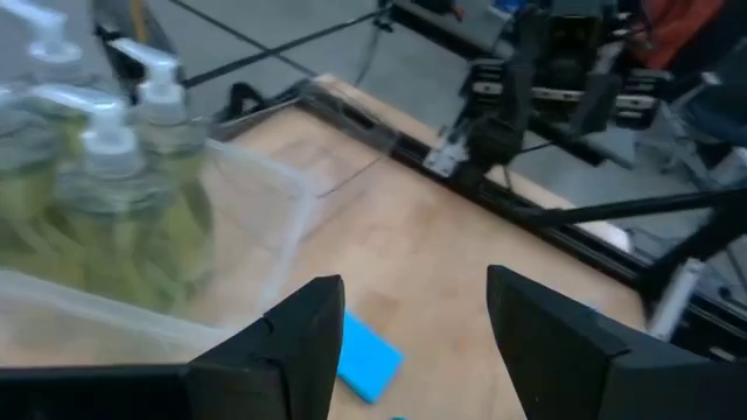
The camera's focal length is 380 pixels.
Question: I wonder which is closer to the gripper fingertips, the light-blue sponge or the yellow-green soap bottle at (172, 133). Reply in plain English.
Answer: Between the light-blue sponge and the yellow-green soap bottle at (172, 133), the end effector is closest to the yellow-green soap bottle.

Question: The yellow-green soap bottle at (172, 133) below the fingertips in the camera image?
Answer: No.

